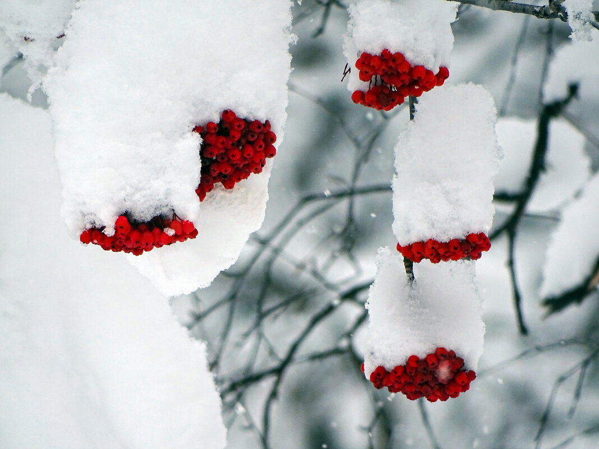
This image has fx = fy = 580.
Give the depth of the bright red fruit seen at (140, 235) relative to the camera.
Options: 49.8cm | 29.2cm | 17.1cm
49.8cm
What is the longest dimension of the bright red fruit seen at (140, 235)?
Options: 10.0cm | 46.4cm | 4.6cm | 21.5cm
10.0cm
